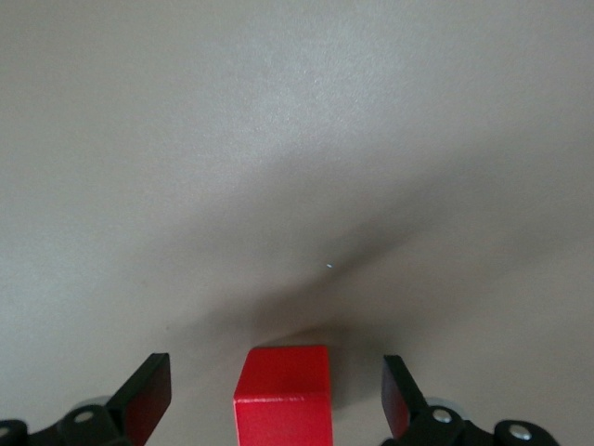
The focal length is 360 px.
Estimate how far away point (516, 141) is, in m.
0.19
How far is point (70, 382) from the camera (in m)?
0.23
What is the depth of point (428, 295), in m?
0.21
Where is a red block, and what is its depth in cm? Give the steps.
Location: (281, 399)
Edges: (234, 398), (329, 395)
Size in pixels = sqrt((329 - 234)**2 + (398 - 395)**2) = 95 px
Real size ~ 4.5 cm
Distance = focal length * real size / size in pixels = 360 * 4.5 / 95 = 17.1 cm
